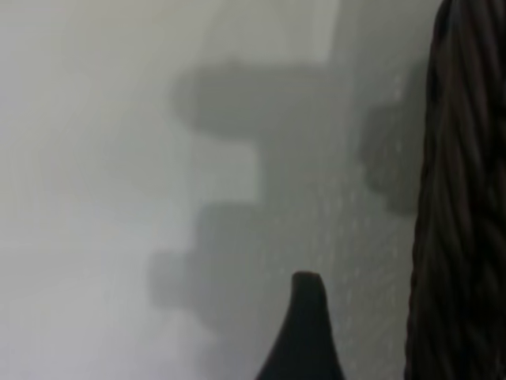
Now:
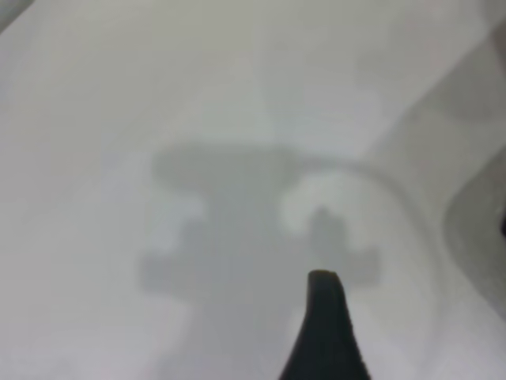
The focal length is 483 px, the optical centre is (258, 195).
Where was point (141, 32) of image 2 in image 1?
out of view
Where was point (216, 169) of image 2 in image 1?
[281, 77]
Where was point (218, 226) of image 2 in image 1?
[269, 168]
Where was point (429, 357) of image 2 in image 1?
out of view
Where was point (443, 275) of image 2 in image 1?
out of view
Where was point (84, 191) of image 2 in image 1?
[70, 77]
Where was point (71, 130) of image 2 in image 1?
out of view
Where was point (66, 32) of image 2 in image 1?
out of view
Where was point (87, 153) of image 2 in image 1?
[82, 18]
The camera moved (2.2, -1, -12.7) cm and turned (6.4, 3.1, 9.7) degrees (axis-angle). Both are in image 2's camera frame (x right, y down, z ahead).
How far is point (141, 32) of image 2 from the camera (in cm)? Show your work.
Same point in image 1: out of view, so can't triangulate
Depth by eye ≈ 34.3 cm
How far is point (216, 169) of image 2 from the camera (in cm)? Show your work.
Same point in image 1: (281, 77)
Lens distortion: small
Corrected for the turn = (281, 77) rotated by (-6.4, -3.1, -9.7) degrees = (239, 133)
Parallax in y = 133 − 169 = -36 px
Pixels from centre = 133 − 195 = -62 px
Depth = (focal length × move down − pixels from centre × move ahead) / parallax = (483 × (-1) − (-62) × (-12.7)) / (-36) = (-483 − 787.4) / (-36) = -1270.4 / (-36) = 35.3 cm
